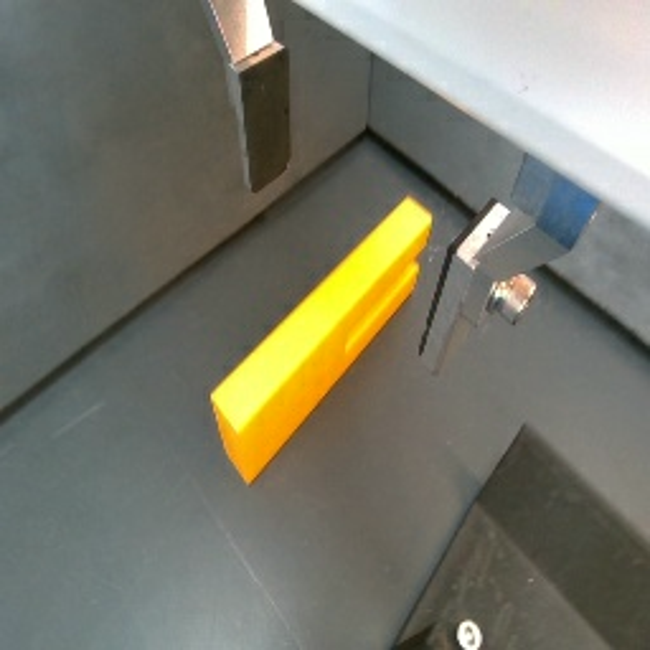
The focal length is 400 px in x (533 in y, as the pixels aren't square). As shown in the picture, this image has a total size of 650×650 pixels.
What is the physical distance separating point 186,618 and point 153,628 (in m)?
0.01

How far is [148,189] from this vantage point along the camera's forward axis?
0.25 metres

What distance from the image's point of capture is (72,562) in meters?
0.20

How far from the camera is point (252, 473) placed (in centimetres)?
20.9

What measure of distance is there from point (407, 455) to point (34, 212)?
236 mm

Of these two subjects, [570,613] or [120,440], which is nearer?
[570,613]

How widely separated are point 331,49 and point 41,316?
25.7 centimetres

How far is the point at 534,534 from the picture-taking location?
196 mm

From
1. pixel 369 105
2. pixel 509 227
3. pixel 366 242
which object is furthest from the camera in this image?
pixel 369 105

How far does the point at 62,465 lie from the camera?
0.22m

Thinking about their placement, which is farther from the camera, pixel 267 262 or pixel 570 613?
pixel 267 262

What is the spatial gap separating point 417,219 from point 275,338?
0.10 m

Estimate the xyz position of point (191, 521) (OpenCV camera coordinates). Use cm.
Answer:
(-6.5, 7.6, 20.6)

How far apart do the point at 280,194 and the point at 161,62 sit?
0.10 meters

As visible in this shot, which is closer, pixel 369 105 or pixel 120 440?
pixel 120 440

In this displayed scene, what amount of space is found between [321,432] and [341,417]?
0.047 ft

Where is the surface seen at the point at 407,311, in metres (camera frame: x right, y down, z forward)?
(0.062, -0.009, 0.274)

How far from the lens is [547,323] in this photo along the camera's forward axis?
0.899ft

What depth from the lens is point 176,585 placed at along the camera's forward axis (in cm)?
19.2

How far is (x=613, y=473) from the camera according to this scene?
0.23 metres

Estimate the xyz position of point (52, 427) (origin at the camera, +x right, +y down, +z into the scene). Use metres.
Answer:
(-0.152, 0.043, 0.225)

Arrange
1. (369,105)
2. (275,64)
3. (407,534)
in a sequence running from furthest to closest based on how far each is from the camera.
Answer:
(369,105) > (407,534) > (275,64)

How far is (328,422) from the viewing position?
235 millimetres
